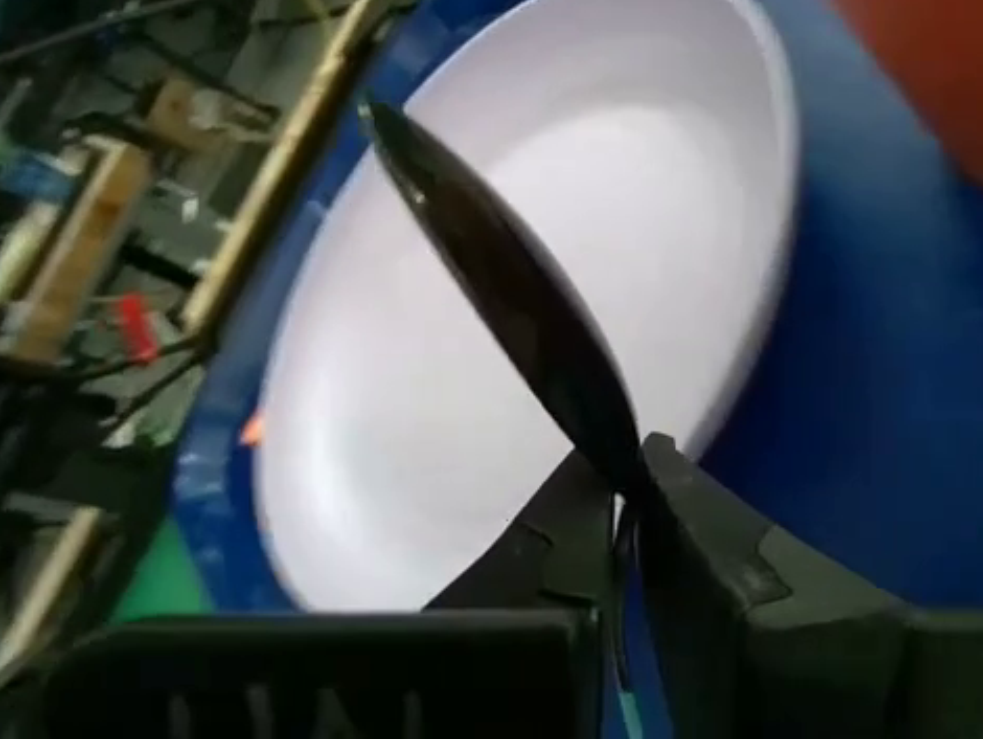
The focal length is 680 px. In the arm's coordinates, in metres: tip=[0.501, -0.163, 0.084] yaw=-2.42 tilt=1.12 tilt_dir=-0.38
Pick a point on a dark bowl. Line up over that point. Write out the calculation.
Dark bowl: pixel (582, 438)
Going straight down, the gripper lands at: (848, 572)
Offset right in the image ≈ 0.010 m (measured parallel to the ground, though from here the point appears left of the landing spot)
Offset up in the image ≈ -0.006 m (measured parallel to the ground, though from here the point appears above the landing spot)
Image right, in the arm's axes = (cos(yaw), sin(yaw)) = (cos(-2.42), sin(-2.42)) = (-0.751, -0.661)
Image up, in the arm's axes = (-sin(yaw), cos(yaw)) = (0.661, -0.751)
Move = offset right × image right + offset up × image up = 0.010 × (-0.751, -0.661) + (-0.006) × (0.661, -0.751) = (-0.011, -0.002) m
Target = tip + move = (0.501, -0.163) + (-0.011, -0.002) = (0.490, -0.165) m
Distance to move = √((-0.011)² + (-0.002)²) = 0.011 m
Lined up already (within 0.02 m)? 0.011 < 0.02, so yes
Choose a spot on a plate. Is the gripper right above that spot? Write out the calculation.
Plate: pixel (638, 216)
Going straight down, the gripper lands at: (848, 572)
Offset right in the image ≈ -0.045 m
Offset up in the image ≈ 0.135 m
Image right, in the arm's axes = (cos(yaw), sin(yaw)) = (cos(-2.42), sin(-2.42)) = (-0.751, -0.661)
Image up, in the arm's axes = (-sin(yaw), cos(yaw)) = (0.661, -0.751)
Move = offset right × image right + offset up × image up = -0.045 × (-0.751, -0.661) + 0.135 × (0.661, -0.751) = (0.123, -0.072) m
Target = tip + move = (0.501, -0.163) + (0.123, -0.072) = (0.624, -0.235) m
Distance to move = √(0.123² + (-0.072)²) = 0.143 m
Lined up (within 0.02 m)? 0.143 ≥ 0.02, so no
